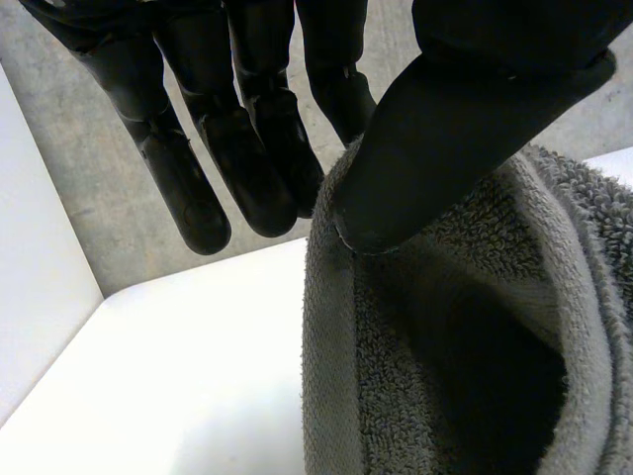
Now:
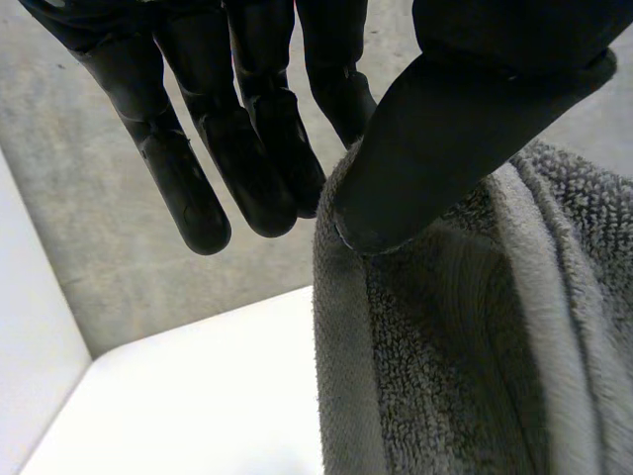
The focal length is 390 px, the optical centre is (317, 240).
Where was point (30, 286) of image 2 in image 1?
[33, 211]
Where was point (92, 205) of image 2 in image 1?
[101, 127]
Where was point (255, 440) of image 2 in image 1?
[283, 380]
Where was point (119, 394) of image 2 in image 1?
[130, 330]
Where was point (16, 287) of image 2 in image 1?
[17, 208]
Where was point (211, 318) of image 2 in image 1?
[230, 259]
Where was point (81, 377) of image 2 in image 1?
[91, 314]
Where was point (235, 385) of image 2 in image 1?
[258, 324]
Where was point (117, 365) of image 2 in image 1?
[129, 303]
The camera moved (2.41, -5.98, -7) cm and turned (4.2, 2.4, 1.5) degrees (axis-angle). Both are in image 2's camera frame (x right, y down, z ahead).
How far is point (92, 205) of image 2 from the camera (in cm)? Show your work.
In image 1: (101, 127)
Lens distortion: small
Corrected for the turn = (101, 127) rotated by (-4.2, -2.4, -1.5) degrees = (81, 161)
Disparity in y = 161 - 205 = -44 px
Pixels from centre = 161 - 240 = -79 px
Depth = (focal length × move down - pixels from centre × move ahead) / disparity = (390 × (-5.98) - (-79) × (-7)) / (-44) = (-2332.2 - 553) / (-44) = -2885.2 / (-44) = 65.6 cm
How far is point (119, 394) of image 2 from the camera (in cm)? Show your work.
In image 1: (130, 330)
Lens distortion: small
Corrected for the turn = (130, 330) rotated by (-4.2, -2.4, -1.5) degrees = (108, 368)
Disparity in y = 368 - 394 = -26 px
Pixels from centre = 368 - 240 = 128 px
Depth = (focal length × move down - pixels from centre × move ahead) / disparity = (390 × (-5.98) - 128 × (-7)) / (-26) = (-2332.2 - (-896)) / (-26) = -1436.2 / (-26) = 55.2 cm
